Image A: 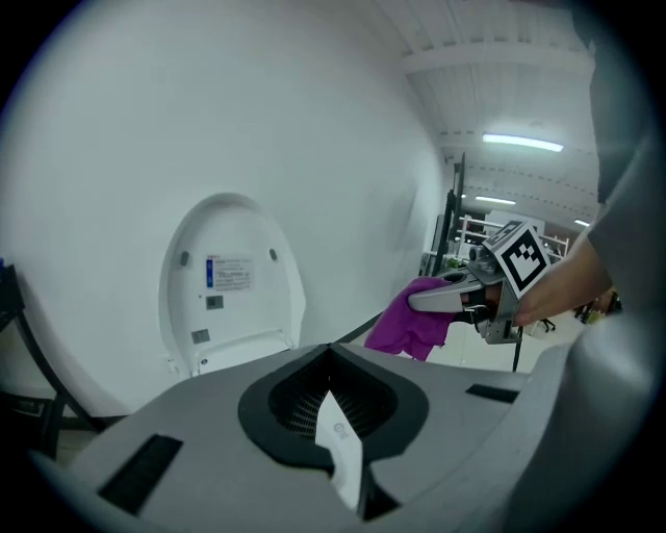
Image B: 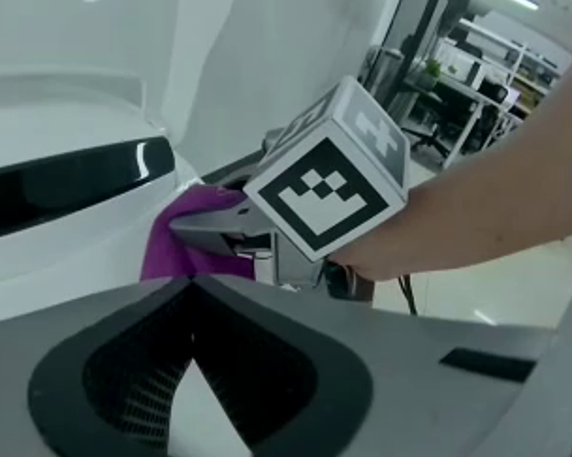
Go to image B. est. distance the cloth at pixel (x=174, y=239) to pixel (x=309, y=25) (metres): 1.079
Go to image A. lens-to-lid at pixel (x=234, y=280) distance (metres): 0.436
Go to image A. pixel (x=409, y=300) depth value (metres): 0.211
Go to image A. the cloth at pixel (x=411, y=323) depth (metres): 0.211
